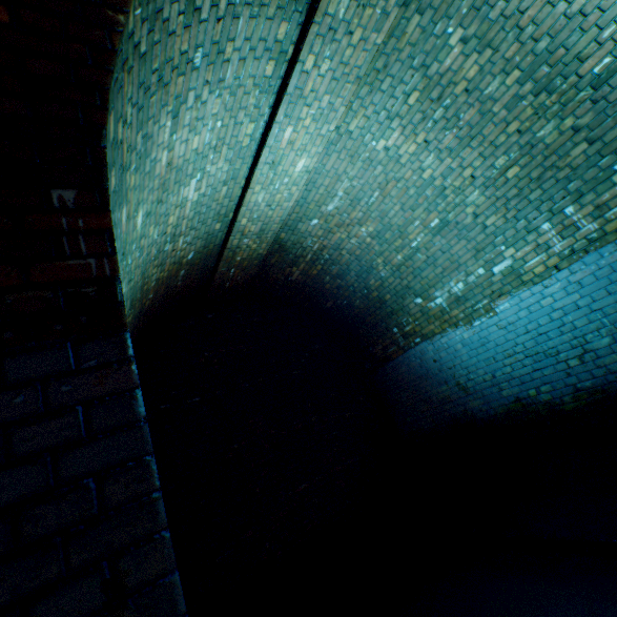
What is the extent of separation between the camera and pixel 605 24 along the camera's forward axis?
118 inches

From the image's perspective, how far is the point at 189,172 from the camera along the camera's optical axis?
333cm

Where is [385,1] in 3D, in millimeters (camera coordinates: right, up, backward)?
(661, 2664, -2878)

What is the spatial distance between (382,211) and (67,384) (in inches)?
190

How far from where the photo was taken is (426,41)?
3355 millimetres

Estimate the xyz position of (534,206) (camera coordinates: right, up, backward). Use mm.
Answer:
(2651, 1208, -3997)

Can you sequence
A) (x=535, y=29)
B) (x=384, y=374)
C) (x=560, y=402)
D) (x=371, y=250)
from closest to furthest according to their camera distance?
(x=535, y=29)
(x=560, y=402)
(x=371, y=250)
(x=384, y=374)

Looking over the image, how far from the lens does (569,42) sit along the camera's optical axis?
3.17 m

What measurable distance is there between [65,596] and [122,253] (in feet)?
7.61

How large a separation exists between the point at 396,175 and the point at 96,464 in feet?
15.4

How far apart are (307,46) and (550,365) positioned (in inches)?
175

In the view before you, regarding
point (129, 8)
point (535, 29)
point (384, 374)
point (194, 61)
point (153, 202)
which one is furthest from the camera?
point (384, 374)

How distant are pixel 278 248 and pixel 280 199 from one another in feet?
4.46

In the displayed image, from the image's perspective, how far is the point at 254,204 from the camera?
4527mm

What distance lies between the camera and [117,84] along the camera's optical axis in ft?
4.77

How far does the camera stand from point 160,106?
2.24 meters

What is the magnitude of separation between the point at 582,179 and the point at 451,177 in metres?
1.34

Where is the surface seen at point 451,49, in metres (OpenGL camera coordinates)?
(1.45, 2.64, -3.41)

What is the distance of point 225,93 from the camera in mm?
2907

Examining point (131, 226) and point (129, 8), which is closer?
point (129, 8)

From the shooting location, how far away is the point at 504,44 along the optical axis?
10.9 ft

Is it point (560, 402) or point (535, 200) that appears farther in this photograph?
point (560, 402)

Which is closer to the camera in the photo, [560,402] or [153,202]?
[153,202]
